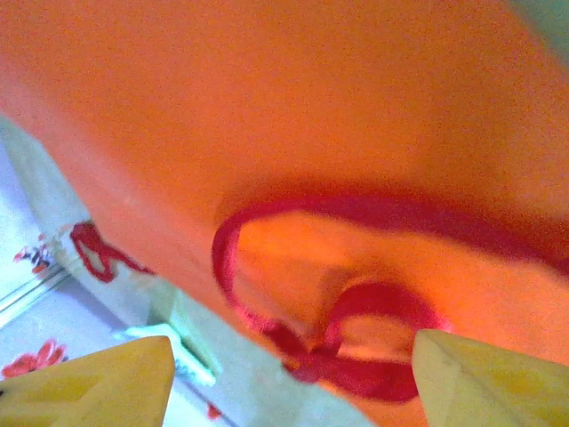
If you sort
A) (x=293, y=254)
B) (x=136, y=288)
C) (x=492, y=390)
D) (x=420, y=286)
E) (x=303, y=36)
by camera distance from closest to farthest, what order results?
(x=492, y=390), (x=303, y=36), (x=420, y=286), (x=293, y=254), (x=136, y=288)

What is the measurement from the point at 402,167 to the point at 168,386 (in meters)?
0.094

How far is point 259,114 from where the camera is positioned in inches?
5.11

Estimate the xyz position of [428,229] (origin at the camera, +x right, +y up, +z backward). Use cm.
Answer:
(4.7, -0.5, -11.5)

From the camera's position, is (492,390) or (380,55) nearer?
(492,390)

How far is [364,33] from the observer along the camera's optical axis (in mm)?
96

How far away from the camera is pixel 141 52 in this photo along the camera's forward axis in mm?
143

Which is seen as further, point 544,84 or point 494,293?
point 494,293

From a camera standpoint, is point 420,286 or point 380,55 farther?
point 420,286

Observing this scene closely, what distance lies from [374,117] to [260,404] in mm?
429

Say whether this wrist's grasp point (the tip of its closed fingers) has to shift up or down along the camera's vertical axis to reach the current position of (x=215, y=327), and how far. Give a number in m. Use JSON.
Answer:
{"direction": "down", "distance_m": 0.086}

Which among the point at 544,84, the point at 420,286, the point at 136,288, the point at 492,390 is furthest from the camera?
the point at 136,288

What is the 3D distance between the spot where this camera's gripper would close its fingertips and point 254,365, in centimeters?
30.7

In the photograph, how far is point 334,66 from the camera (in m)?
0.105

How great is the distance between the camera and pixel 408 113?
0.102 m

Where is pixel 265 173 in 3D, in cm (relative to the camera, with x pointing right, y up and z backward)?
(-0.9, 1.7, -14.5)

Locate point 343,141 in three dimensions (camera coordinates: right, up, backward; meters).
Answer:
(0.019, 0.025, -0.118)

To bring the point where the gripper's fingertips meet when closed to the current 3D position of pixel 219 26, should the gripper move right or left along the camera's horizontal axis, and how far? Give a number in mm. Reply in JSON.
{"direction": "left", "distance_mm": 25}

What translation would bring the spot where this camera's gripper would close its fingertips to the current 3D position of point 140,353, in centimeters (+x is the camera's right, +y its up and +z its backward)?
(-3.5, 0.5, 1.4)

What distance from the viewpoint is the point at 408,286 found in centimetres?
13.2

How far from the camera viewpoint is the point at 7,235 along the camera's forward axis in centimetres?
52.4

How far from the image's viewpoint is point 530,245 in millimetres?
104

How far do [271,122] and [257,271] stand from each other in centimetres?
8.9

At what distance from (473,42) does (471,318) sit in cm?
9.7

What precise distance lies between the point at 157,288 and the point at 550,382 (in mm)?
400

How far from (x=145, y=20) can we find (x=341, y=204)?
0.104m

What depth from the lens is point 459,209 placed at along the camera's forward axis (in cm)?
11.0
